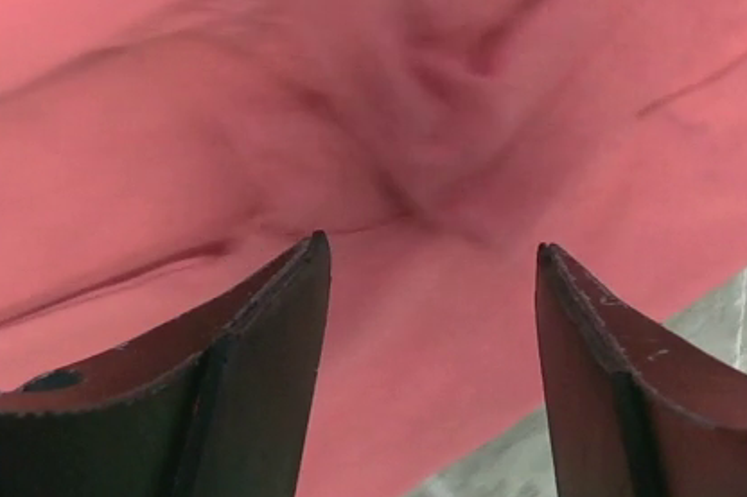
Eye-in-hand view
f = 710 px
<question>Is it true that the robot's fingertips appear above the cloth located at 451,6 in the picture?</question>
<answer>no</answer>
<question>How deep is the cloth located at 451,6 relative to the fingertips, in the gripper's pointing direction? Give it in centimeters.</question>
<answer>8.9 cm</answer>
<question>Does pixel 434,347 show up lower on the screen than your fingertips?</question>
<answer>yes</answer>
